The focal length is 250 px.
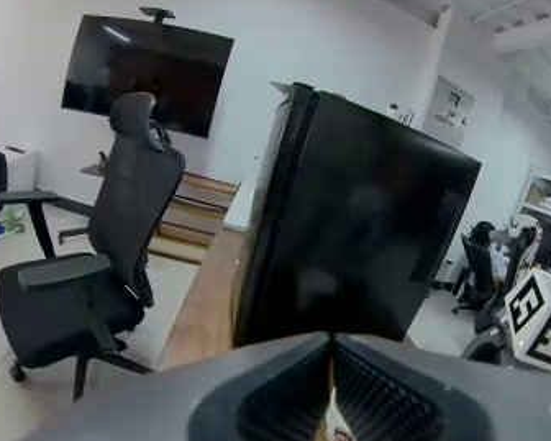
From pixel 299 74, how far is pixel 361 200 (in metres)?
1.854

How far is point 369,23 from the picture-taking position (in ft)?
5.545

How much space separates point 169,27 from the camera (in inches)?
54.90

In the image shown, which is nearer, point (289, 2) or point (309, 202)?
point (309, 202)

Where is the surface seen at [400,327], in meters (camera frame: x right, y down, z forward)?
(0.270, 0.241, 0.477)

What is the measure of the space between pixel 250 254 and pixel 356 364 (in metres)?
0.334

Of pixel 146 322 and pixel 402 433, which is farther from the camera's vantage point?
pixel 146 322

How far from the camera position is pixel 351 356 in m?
0.091

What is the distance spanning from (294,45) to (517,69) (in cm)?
258.5

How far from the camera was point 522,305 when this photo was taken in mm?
174

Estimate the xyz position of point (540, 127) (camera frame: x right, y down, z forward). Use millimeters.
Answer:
(3319, -1232, 1946)

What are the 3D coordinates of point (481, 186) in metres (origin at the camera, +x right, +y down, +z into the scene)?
(2.208, -0.380, 2.100)

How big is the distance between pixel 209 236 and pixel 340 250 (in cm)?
195.2

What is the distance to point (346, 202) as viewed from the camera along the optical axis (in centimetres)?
37.6

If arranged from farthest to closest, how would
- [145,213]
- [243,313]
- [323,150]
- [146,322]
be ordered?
1. [146,322]
2. [145,213]
3. [243,313]
4. [323,150]

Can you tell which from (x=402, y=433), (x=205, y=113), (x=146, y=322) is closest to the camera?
(x=402, y=433)

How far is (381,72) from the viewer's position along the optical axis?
5.967 feet

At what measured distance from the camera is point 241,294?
43.3cm

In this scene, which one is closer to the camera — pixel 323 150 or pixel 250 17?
pixel 323 150

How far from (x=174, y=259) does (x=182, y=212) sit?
1.354 ft

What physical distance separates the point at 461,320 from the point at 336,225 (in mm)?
2599

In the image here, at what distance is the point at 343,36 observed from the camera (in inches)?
68.06

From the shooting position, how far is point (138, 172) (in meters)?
0.859
